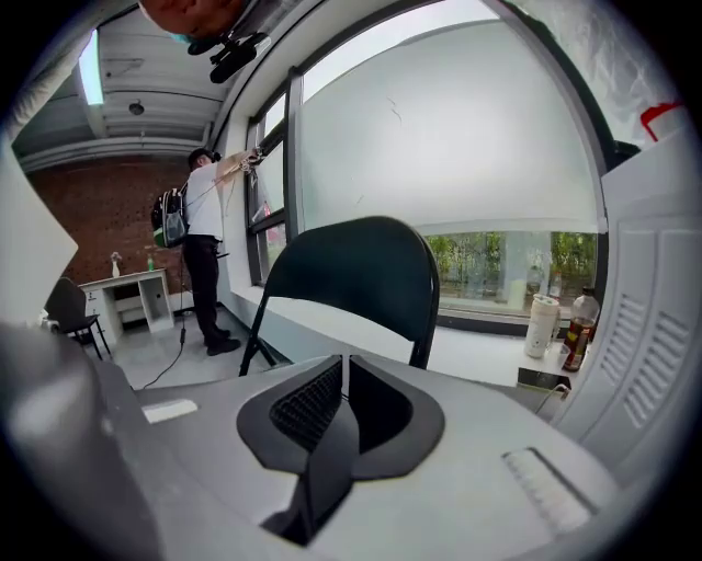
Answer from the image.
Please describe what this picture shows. The picture shows a wide-angle view of a room with a dark chair in front of a large window with a lowered blind, bottles on the sill, and a person wearing a backpack standing near a brick wall.
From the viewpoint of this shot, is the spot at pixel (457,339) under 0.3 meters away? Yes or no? no
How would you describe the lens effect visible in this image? Strong fisheye distortion with dark corners.
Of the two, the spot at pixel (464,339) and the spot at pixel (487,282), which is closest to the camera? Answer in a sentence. The closer one is the spot at pixel (464,339).
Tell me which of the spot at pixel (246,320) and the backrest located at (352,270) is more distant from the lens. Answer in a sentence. The spot at pixel (246,320) is more distant.
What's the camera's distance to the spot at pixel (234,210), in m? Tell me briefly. Roughly 1.521 meters.
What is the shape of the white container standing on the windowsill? The white container is roughly cylindrical.
